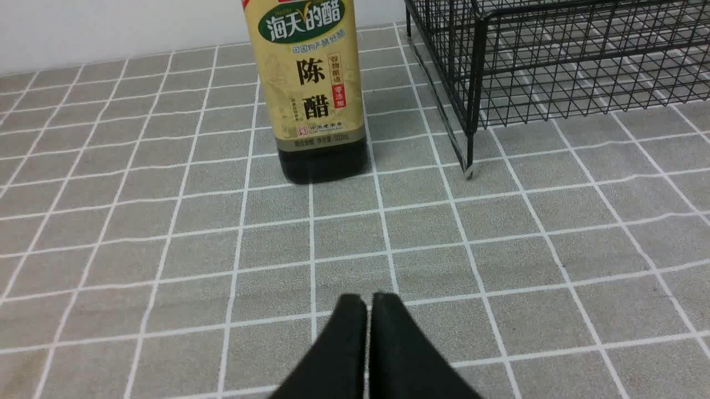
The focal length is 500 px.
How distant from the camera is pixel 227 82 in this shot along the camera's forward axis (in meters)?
0.491

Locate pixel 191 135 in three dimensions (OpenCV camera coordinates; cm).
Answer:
(-14.0, -6.0, 42.6)

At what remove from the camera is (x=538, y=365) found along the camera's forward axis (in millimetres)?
249

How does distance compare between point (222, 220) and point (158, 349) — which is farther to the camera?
point (222, 220)

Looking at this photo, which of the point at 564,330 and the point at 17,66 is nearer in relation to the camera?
the point at 564,330

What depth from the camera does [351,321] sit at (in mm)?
99

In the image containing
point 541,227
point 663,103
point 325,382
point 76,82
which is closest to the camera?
point 325,382

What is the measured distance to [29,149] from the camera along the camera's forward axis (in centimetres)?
42.7

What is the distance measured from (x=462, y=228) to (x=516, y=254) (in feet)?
0.123

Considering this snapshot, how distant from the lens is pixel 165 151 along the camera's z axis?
0.411m

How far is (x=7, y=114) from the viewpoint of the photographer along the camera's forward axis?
475 millimetres

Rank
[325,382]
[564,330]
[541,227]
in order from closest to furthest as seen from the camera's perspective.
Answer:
[325,382]
[564,330]
[541,227]

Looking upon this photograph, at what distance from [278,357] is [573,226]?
19.6 cm

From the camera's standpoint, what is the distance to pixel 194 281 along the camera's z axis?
0.307 meters

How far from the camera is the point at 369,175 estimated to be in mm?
368

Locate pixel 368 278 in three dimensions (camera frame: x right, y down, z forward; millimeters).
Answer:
(6, 43, 298)

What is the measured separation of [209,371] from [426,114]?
26.5cm

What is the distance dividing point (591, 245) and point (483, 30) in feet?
0.469

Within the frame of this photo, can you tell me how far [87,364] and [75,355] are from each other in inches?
0.43

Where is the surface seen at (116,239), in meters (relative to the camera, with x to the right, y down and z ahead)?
(-0.162, 0.023, 0.339)

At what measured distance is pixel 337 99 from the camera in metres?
0.330
